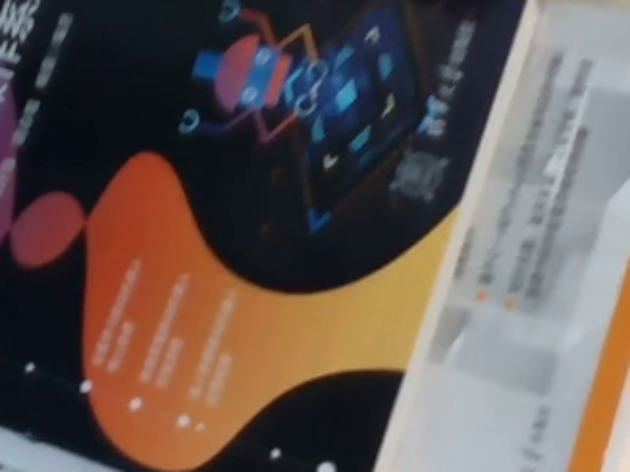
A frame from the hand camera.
Input: What's the camera depth reading for the book seen at (143, 220), in cm? No need to be exact. Answer in a sentence.
Output: The z-distance from the camera to the book seen at (143, 220) is 35cm.
Input: What's the camera depth reading for the spot at pixel (56, 118), in cm? No need to be exact. Answer in a sentence.
Output: The z-distance from the camera to the spot at pixel (56, 118) is 37cm.
Input: What's the camera depth reading for the spot at pixel (563, 453), in cm? No need to be exact. Answer in a sentence.
Output: The z-distance from the camera to the spot at pixel (563, 453) is 31cm.
Input: What's the camera depth reading for the spot at pixel (619, 274), in cm? No need to be exact. Answer in a sentence.
Output: The z-distance from the camera to the spot at pixel (619, 274) is 32cm.
Input: What's the camera depth reading for the spot at pixel (596, 87), in cm? No need to be exact. Answer in a sentence.
Output: The z-distance from the camera to the spot at pixel (596, 87) is 34cm.
